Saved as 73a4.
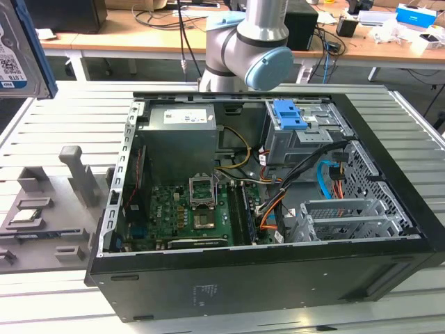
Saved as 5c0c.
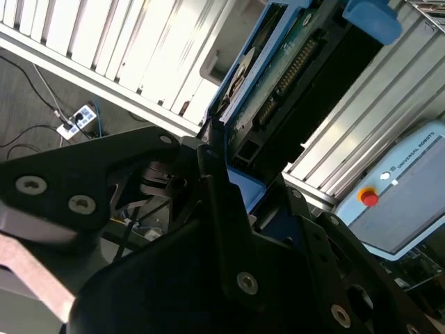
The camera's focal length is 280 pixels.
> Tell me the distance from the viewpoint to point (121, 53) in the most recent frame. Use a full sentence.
The camera sees point (121, 53) in the most recent frame at a depth of 43.7 centimetres.
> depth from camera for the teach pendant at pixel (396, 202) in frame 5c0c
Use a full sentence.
In camera coordinates, the teach pendant at pixel (396, 202) in frame 5c0c has a depth of 54.9 centimetres.
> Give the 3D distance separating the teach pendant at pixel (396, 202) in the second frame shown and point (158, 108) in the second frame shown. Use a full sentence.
The actual distance between the teach pendant at pixel (396, 202) in the second frame shown and point (158, 108) in the second frame shown is close to 49.9 centimetres.
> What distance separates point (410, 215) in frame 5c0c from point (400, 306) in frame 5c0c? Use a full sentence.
The vector from point (410, 215) in frame 5c0c to point (400, 306) in frame 5c0c has a length of 59.4 centimetres.
